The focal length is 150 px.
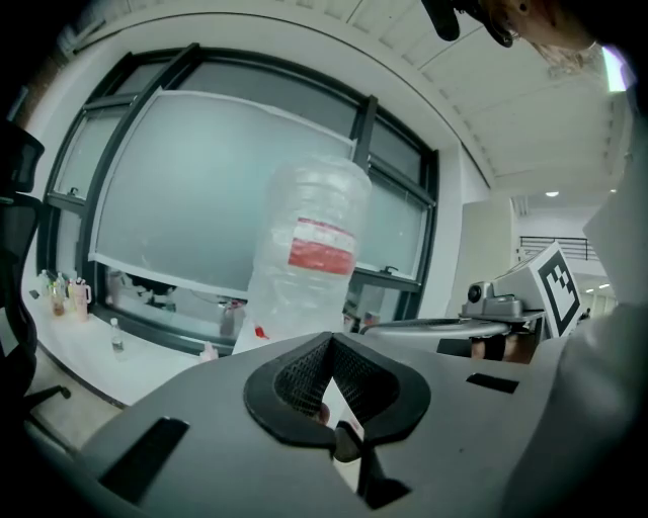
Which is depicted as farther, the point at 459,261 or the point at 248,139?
the point at 459,261

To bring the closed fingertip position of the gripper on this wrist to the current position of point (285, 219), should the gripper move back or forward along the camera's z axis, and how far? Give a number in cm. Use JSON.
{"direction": "forward", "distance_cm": 19.6}

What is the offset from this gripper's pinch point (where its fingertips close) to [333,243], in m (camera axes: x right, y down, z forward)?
(0.005, -0.083, 0.208)

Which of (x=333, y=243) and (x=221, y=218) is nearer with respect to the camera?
(x=333, y=243)

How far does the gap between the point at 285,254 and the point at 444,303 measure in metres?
1.312

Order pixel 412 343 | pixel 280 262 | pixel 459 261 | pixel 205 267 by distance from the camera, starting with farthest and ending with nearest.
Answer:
pixel 459 261, pixel 205 267, pixel 280 262, pixel 412 343

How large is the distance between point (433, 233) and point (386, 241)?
53.0 cm

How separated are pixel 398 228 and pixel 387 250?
224mm

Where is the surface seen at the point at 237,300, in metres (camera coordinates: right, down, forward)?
(-0.555, 0.269, 0.847)

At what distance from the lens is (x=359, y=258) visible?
105.1 cm

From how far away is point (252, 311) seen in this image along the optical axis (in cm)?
33.6

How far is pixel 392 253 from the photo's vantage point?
1.170 metres

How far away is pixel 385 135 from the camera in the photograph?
1.149m

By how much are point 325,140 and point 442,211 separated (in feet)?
3.880

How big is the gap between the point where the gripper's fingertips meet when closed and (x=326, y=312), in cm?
25.4

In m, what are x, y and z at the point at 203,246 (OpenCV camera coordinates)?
(-0.677, -0.061, 0.698)

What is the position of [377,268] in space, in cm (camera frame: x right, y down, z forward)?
(37.5, 8.3, 111.6)

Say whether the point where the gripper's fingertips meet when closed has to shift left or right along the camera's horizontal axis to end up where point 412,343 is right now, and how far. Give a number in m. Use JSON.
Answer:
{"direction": "right", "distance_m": 0.050}

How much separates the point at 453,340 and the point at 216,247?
952 millimetres

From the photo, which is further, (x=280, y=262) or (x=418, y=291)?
(x=418, y=291)

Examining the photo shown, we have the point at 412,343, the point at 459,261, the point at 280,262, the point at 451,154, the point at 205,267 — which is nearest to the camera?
the point at 412,343

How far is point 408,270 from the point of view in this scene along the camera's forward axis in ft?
4.147

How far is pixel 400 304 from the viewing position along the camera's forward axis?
4.564 ft

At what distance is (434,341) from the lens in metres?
0.079

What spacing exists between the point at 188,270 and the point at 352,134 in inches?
58.35

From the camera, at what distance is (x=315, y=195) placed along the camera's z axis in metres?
0.301

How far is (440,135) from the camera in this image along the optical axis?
104.9 centimetres
